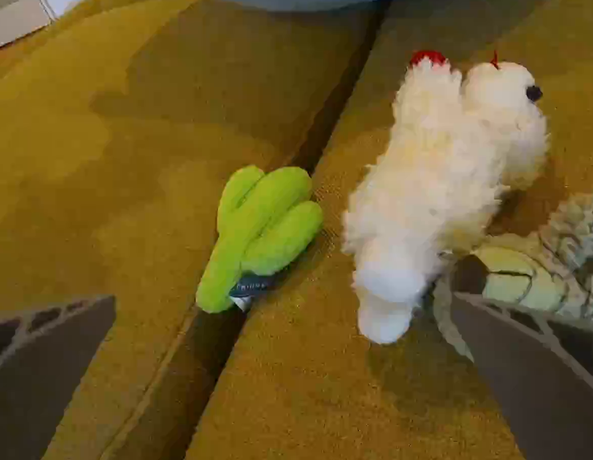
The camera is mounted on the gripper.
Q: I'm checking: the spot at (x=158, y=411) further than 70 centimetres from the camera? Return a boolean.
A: false
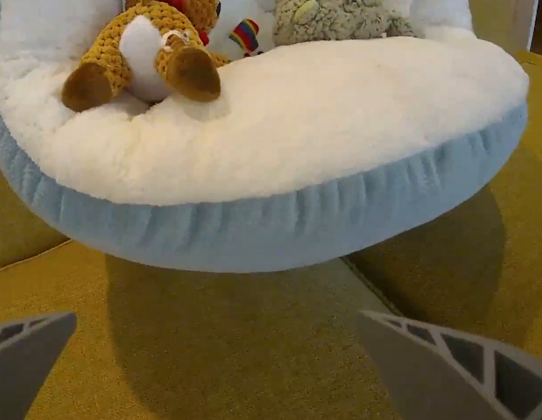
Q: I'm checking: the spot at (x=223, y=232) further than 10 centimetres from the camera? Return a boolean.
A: true
